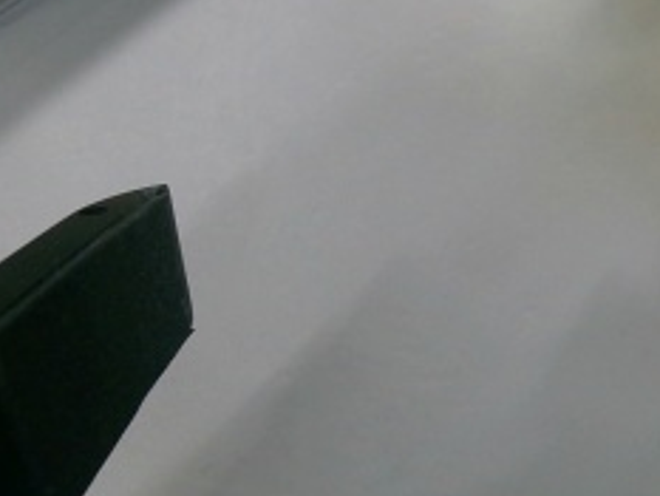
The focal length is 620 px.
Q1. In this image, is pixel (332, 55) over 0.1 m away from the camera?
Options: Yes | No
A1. Yes

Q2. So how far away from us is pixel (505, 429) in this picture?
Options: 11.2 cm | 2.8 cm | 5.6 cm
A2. 11.2 cm

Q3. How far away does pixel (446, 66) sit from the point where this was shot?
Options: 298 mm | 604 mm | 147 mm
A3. 147 mm

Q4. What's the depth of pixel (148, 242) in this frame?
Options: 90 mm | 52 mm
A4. 90 mm

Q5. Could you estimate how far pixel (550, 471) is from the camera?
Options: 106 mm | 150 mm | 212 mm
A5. 106 mm

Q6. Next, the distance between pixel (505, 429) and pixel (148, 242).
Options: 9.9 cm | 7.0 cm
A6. 7.0 cm

